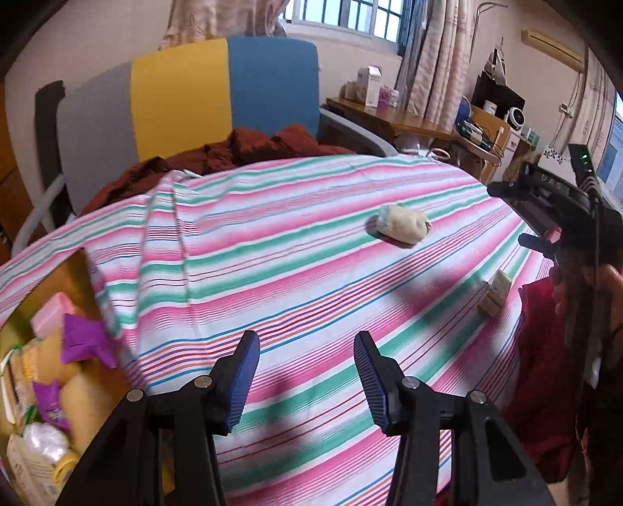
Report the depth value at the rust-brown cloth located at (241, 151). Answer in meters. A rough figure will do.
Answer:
Along the camera's viewing axis, the rust-brown cloth located at (241, 151) is 0.61 meters out.
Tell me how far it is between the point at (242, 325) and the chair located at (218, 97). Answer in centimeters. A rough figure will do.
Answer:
A string stretched from the point at (242, 325) to the chair located at (218, 97) would measure 88 centimeters.
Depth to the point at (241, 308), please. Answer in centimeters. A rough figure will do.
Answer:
Looking through the camera, the point at (241, 308) is about 23 centimeters away.
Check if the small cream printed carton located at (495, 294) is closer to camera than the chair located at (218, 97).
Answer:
yes
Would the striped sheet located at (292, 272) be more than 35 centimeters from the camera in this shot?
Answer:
no
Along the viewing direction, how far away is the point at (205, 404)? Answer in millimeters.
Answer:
Along the camera's viewing axis, the point at (205, 404) is 65 millimeters out.
